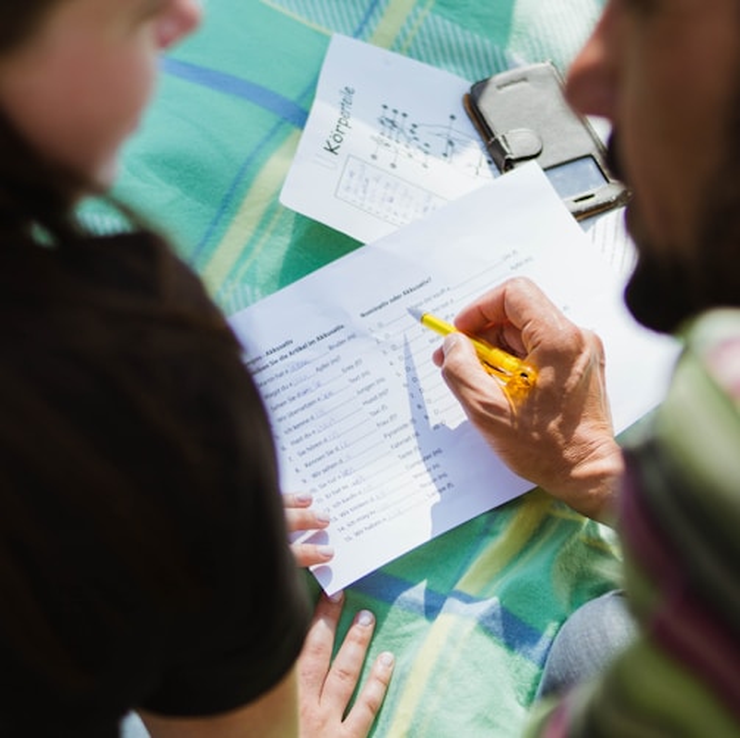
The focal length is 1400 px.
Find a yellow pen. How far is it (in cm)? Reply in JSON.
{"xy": [486, 354], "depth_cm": 96.8}
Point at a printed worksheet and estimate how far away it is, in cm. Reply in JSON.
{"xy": [395, 385], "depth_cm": 99.1}
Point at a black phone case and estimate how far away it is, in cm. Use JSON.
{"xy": [540, 130], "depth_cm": 105.5}
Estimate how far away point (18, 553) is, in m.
0.68
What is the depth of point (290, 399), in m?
0.98
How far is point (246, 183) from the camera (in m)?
1.05
